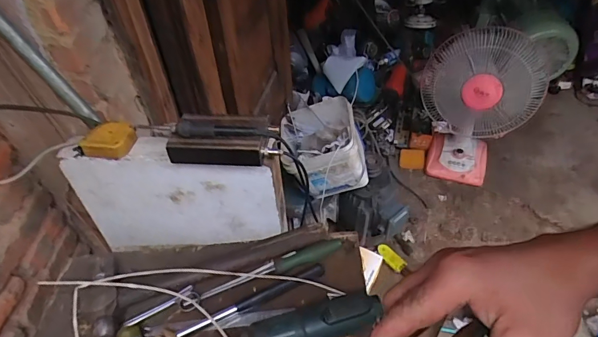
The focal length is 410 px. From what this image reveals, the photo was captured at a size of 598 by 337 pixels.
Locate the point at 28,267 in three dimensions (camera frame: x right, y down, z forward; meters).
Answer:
(-0.539, 0.196, 0.809)

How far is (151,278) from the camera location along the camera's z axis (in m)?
0.577

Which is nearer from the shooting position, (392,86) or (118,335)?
(118,335)

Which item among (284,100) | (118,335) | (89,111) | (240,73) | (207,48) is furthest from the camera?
(284,100)

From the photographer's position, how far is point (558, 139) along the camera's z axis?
1766 mm

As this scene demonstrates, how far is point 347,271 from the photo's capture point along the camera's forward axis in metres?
0.596

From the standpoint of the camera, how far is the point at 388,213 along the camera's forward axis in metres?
1.354

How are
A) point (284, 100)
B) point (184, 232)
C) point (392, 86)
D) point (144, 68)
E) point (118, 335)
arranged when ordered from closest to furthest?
point (118, 335) → point (184, 232) → point (144, 68) → point (284, 100) → point (392, 86)

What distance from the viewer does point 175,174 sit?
0.658 m

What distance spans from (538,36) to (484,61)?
54.4 cm

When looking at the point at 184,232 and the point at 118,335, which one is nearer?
the point at 118,335

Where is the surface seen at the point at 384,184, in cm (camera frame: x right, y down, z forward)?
(27.7, 5.1, 131.6)

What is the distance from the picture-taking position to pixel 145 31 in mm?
860

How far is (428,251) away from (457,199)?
0.301m

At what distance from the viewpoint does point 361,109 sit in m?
1.840

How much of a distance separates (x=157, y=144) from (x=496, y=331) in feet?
1.860

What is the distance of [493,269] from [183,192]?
0.546 metres

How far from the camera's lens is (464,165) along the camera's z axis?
1.627 m

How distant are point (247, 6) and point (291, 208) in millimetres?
599

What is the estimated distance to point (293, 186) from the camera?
3.941 ft

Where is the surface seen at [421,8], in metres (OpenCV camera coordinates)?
(0.632, -0.823, 2.087)

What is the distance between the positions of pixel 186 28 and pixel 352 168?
568mm

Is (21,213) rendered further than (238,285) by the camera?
Yes
